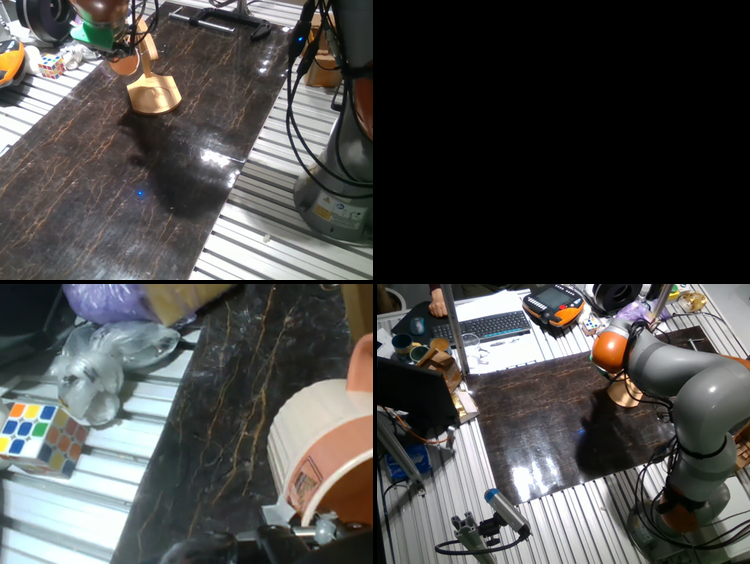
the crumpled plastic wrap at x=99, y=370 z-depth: 48.9cm
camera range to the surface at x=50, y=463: 48.4cm
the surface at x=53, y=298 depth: 58.1cm
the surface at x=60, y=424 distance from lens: 49.1cm
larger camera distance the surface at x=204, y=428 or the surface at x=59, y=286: the surface at x=59, y=286
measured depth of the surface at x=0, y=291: 52.6cm
